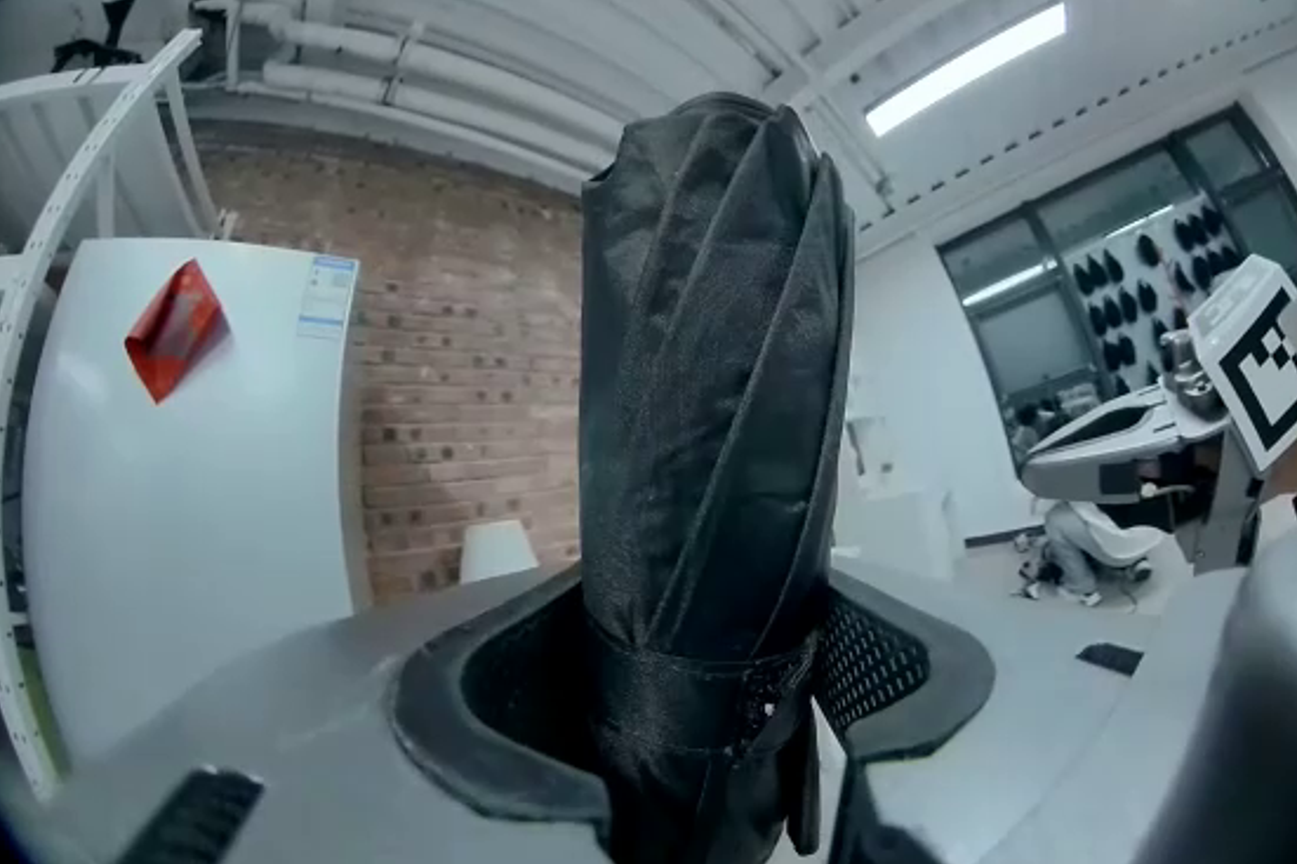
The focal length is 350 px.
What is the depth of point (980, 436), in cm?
224.1
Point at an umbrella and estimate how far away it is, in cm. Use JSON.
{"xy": [716, 222], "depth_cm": 7.5}
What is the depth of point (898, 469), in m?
2.354
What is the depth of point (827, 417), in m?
0.080
